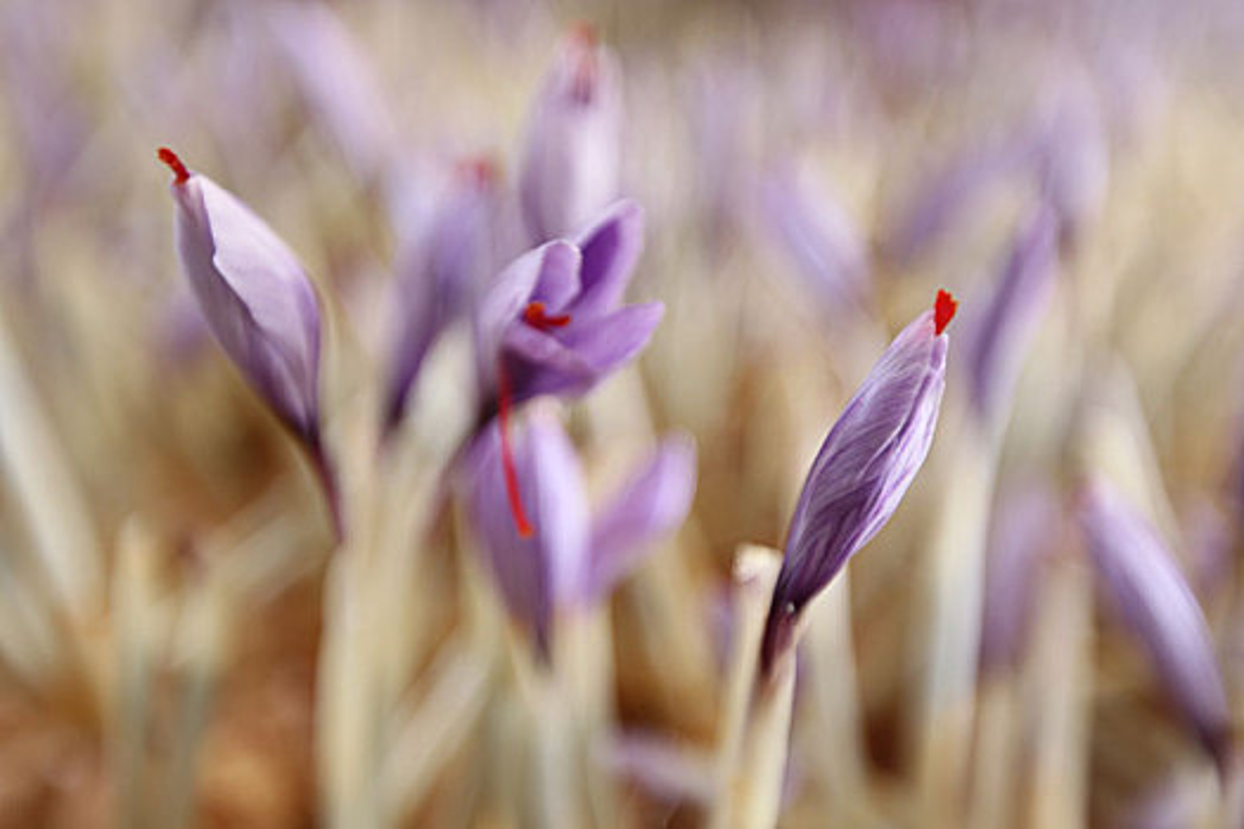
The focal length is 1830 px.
Input: The saffron crocus flower seen at (861, 467) length? A rough figure will do.
Output: 2 inches
Input: I'd like to know which is nearer the camera: the saffron crocus flower seen at (861, 467) or the red saffron thread seen at (510, 455).
Output: the saffron crocus flower
